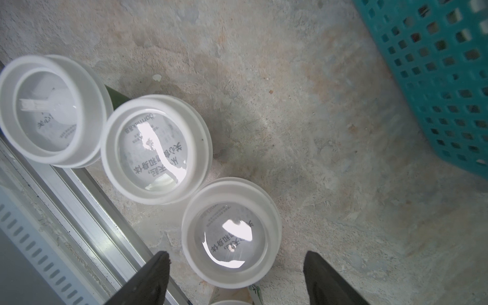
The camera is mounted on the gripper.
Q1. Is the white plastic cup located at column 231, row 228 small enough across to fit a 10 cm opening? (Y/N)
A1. Y.

